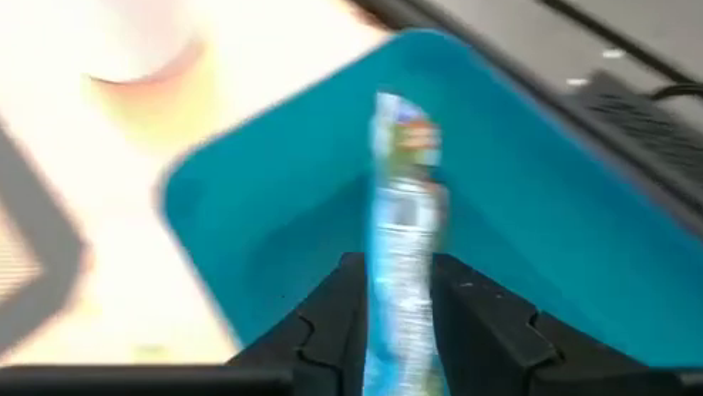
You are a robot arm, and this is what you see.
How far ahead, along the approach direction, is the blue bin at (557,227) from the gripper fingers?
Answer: Something like 8.2 centimeters.
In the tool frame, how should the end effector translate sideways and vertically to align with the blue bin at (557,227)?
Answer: Shift 7.5 centimeters right and 2.6 centimeters down.
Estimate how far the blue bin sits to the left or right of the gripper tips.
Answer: Roughly 7.5 centimeters right.
